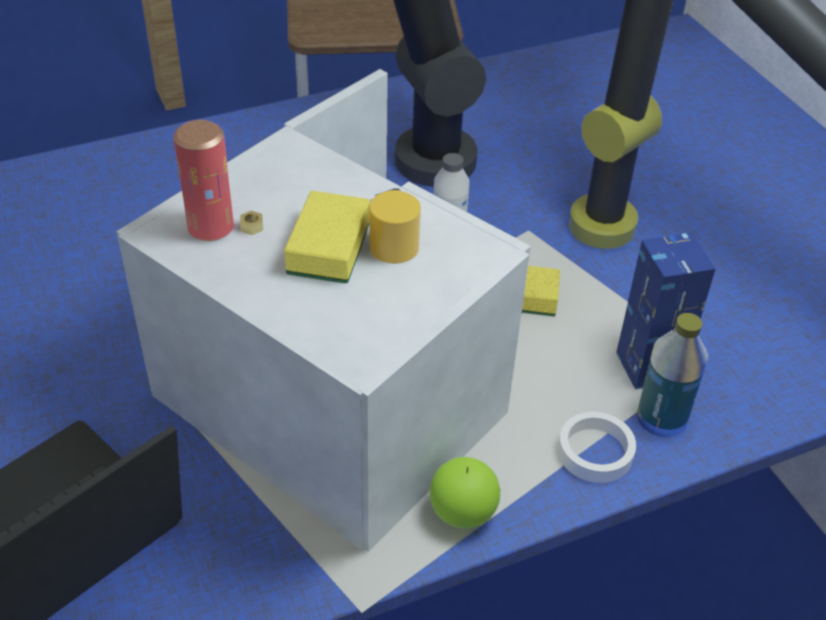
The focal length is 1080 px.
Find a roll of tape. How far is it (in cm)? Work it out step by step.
Position in the image: (590, 468)
Endpoints: (560, 438), (633, 456)
Span in pixels = √((633 - 560)² + (456 - 438)²) = 75 px
True span ≈ 9.3 cm
Depth = focal length · true span / span in pixels = 1080 · 9.3 / 75 = 133.9 cm
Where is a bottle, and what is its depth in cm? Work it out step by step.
Position in the image: (673, 379)
Endpoints: (648, 366), (699, 382)
Span in pixels = √((699 - 648)² + (382 - 366)²) = 53 px
True span ≈ 6.4 cm
Depth = focal length · true span / span in pixels = 1080 · 6.4 / 53 = 130.4 cm
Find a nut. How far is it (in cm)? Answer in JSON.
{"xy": [252, 223], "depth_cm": 123.1}
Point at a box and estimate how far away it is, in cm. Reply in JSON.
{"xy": [661, 297], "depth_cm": 133.3}
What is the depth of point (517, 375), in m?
1.466
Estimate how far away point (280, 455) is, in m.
1.267
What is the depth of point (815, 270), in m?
1.636
